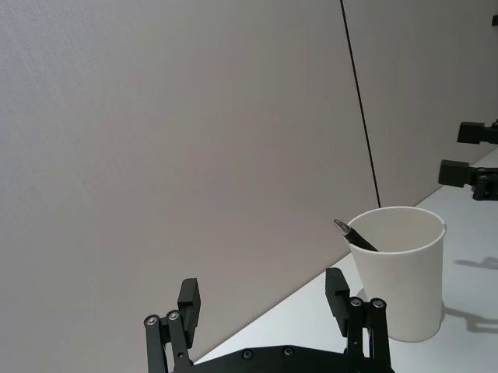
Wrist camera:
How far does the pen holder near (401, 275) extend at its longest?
It's about 0.134 m long.

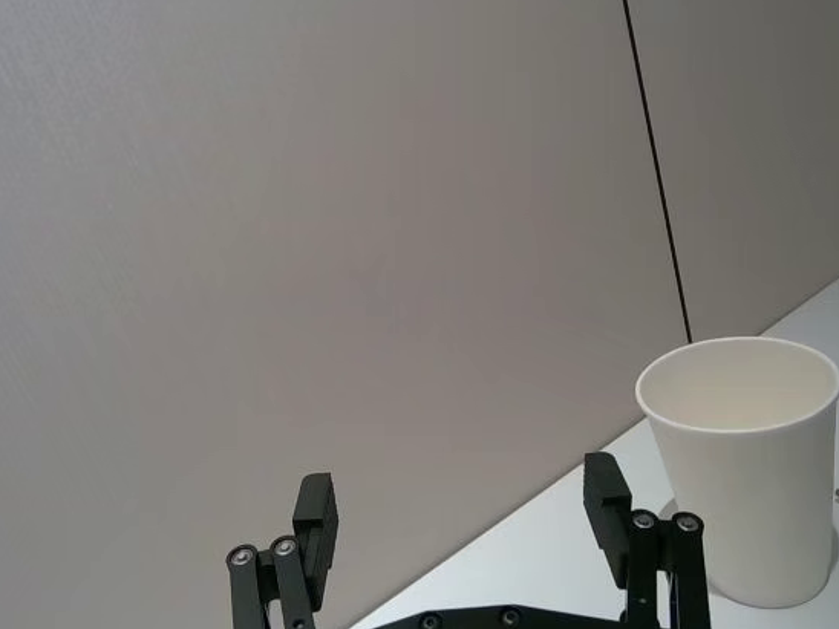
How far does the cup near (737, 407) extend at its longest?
It's about 0.133 m long.

